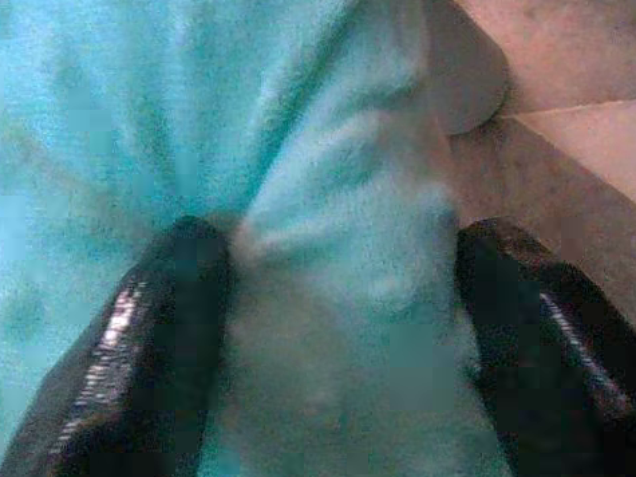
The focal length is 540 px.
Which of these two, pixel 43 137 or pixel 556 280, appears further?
pixel 43 137

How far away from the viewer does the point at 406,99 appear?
9.3cm

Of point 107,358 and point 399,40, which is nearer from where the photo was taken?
point 107,358

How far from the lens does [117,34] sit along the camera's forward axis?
3.67 inches

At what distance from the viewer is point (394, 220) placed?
8.8 centimetres

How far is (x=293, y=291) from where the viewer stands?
93 mm

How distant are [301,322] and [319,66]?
43mm

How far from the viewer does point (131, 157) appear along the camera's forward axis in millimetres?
98

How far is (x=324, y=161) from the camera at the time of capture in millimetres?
90

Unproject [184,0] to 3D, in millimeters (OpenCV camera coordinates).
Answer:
(-23, -40, 90)

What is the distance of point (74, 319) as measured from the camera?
95 millimetres

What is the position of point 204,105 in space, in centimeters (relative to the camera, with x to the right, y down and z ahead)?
(-2.0, -2.3, 9.5)

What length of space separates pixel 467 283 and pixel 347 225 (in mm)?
23

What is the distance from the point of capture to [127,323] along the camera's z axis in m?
0.068

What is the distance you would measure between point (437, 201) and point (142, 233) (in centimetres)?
5.3

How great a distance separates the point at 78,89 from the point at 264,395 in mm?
64

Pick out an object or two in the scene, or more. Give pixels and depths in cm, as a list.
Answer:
- pillow (78, 56): 9.6 cm
